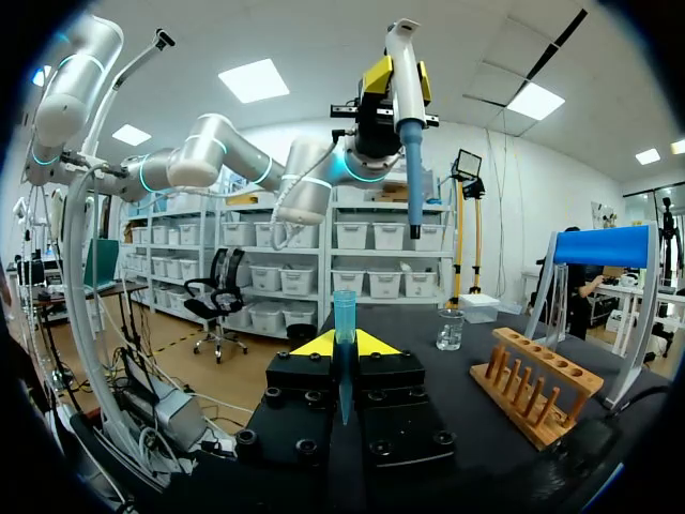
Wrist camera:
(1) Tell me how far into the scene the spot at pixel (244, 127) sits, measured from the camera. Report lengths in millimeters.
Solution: 2638 mm, roughly.
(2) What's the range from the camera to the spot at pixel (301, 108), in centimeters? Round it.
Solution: Close to 233 cm.
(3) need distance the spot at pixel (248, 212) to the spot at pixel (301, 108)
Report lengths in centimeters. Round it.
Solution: It comes to 142 cm.
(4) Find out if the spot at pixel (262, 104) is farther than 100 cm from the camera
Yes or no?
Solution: yes
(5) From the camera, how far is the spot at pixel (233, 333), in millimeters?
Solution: 2138 mm, roughly.
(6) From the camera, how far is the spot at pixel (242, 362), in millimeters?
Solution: I'd say 1583 mm.
